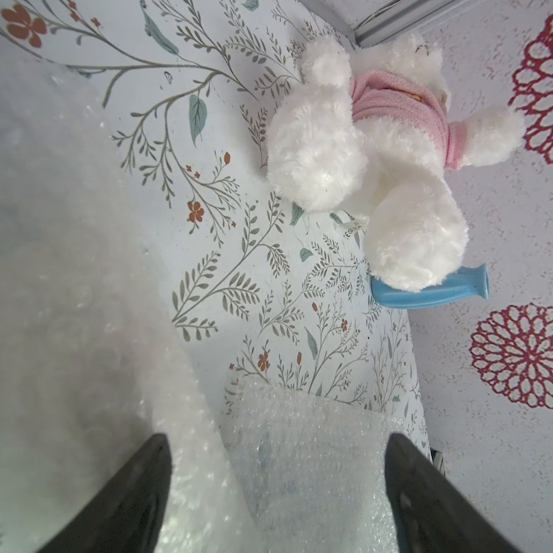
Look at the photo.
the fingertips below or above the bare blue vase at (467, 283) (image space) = below
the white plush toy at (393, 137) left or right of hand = right
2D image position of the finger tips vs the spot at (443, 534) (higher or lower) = higher
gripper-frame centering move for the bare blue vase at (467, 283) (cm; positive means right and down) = 21.1, 7.8
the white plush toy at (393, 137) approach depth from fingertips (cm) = 24.5
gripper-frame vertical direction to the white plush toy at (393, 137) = up
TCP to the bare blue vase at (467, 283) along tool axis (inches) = 9.6
